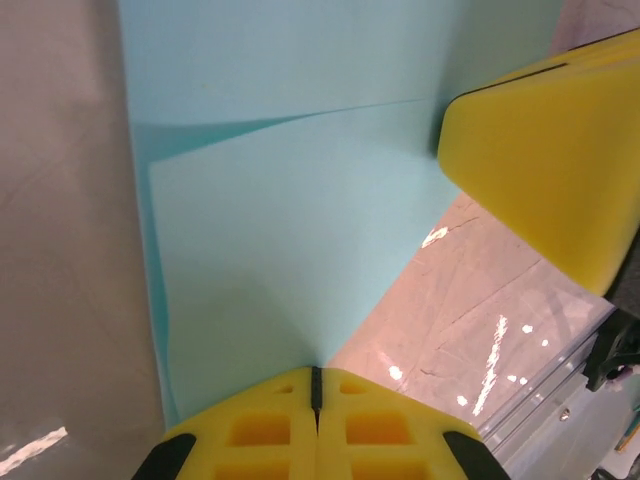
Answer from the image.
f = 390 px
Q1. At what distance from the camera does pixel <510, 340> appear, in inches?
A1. 6.5 in

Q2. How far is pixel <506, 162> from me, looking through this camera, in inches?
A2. 2.6 in

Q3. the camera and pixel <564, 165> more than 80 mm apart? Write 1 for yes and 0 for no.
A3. 0

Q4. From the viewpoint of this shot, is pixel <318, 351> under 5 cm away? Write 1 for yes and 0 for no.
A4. 0

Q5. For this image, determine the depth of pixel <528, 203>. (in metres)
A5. 0.065 m

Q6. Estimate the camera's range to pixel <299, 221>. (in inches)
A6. 2.8 in

